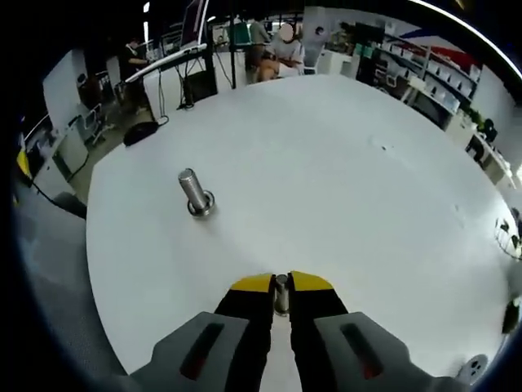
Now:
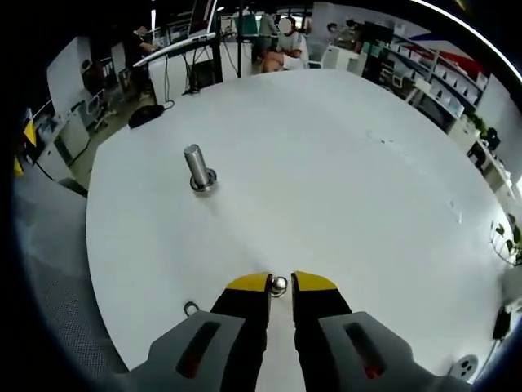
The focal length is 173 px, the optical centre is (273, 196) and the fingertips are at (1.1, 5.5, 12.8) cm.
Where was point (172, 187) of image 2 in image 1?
[169, 209]
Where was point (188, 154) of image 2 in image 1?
[182, 180]
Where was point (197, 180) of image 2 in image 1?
[195, 204]
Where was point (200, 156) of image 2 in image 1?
[195, 180]
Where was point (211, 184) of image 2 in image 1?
[209, 207]
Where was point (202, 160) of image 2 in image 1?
[198, 184]
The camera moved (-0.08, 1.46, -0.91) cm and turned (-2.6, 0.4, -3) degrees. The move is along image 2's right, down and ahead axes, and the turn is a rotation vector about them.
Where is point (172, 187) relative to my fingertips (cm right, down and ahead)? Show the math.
Same point in image 1: (169, 209)
Lens distortion: too large to triangulate
Estimated depth ≈ 21.3 cm
Right of the camera ≈ -14.2 cm
Down from the camera ≈ -1.3 cm
Offset = (right, down, depth) - fingertips = (-14.2, -1.3, 21.3) - (1.1, 5.5, 12.8) = (-15.3, -6.8, 8.5) cm
Would the fingertips close on that exact spot? no
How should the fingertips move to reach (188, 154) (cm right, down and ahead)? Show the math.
Same point in image 1: (182, 180)
Lens distortion: too large to triangulate
Estimated depth ≈ 15.9 cm
Right of the camera ≈ -8.8 cm
Down from the camera ≈ -4.3 cm
Offset = (right, down, depth) - fingertips = (-8.8, -4.3, 15.9) - (1.1, 5.5, 12.8) = (-9.9, -9.8, 3.1) cm
Would the fingertips close on that exact spot? no
